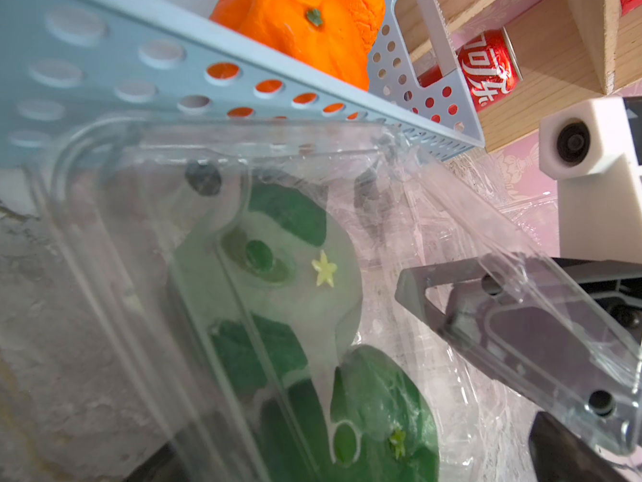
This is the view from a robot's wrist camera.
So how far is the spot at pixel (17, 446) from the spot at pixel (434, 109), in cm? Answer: 28.6 cm
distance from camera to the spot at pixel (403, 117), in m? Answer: 0.172 m
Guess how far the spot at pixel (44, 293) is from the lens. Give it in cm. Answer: 11.3 cm
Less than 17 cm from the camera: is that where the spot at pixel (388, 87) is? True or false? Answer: False
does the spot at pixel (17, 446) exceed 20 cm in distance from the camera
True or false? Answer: False
